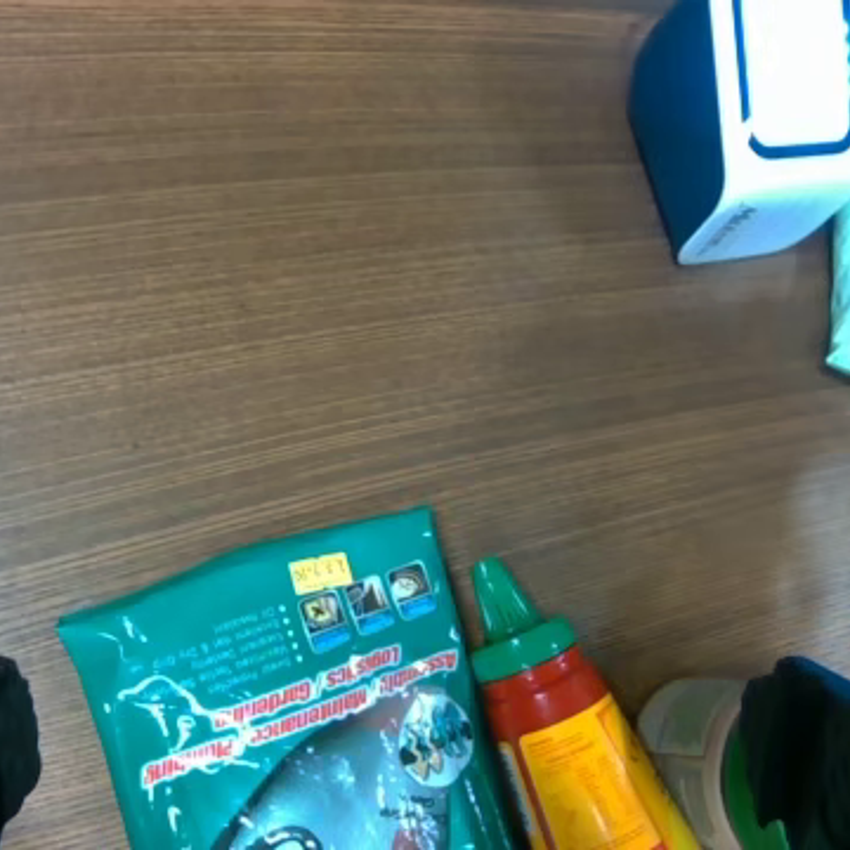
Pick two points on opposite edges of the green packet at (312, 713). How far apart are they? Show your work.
True size ≈ 12.8 cm
Edge pixels: (109, 766), (468, 673)
Size in pixels = √((468 − 109)² + (766 − 673)²) = 371 px
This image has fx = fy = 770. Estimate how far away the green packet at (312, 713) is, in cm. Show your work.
Distance = focal length × true size / size in pixels = 770 × 12.8 / 371 = 26.6 cm
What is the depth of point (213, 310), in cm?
31.1
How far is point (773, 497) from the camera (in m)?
0.372
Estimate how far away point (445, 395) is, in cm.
33.2
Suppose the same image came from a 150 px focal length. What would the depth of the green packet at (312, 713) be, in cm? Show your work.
Distance = focal length × true size / size in pixels = 150 × 12.8 / 371 = 5.2 cm
